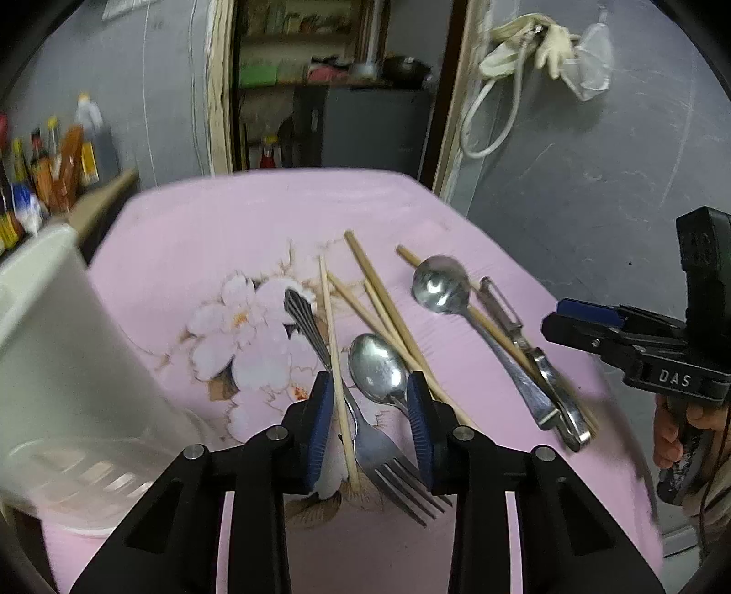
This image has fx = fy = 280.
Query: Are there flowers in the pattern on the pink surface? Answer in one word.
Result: Yes
Query: From this vantage point, how far off is pixel (597, 350) in inches?
Result: 4.6
Query: Pixel (593, 431) is how far from the camera in inches?
Result: 5.3
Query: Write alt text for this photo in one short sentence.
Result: Metal cutlery and thin wooden sticks lie scattered on a pink floral surface, with black gripper fingers in front.
Query: Which sits in front relative to the camera, the pink cloth seen at (219, 238) or pixel (538, 431)?
Result: pixel (538, 431)
Query: Depth check: which is nearer the camera, the steel fork seen at (366, 434) or pixel (476, 331)?
Result: steel fork seen at (366, 434)
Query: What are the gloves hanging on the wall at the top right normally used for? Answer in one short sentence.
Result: They are normally worn to protect the hands.
